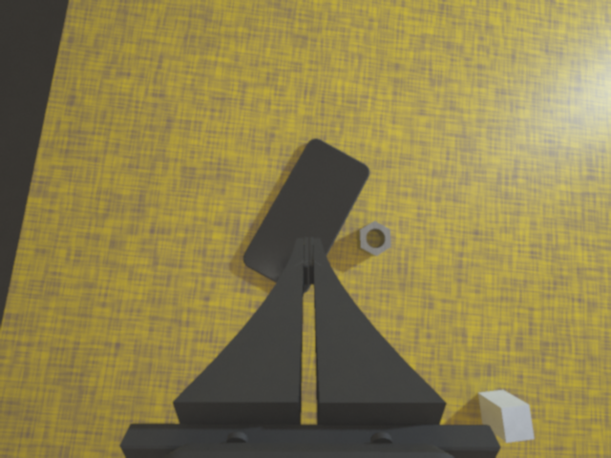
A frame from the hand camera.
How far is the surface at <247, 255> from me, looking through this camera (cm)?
31.9 centimeters
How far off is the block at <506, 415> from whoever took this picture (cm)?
29.1 centimeters
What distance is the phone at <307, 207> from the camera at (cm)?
32.9 centimeters
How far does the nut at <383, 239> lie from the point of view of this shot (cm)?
32.9 centimeters
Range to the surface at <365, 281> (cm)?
33.3 centimeters
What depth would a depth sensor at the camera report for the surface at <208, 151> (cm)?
33.8 centimeters
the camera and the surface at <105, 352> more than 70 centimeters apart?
no
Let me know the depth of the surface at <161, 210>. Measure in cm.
32.7 centimeters
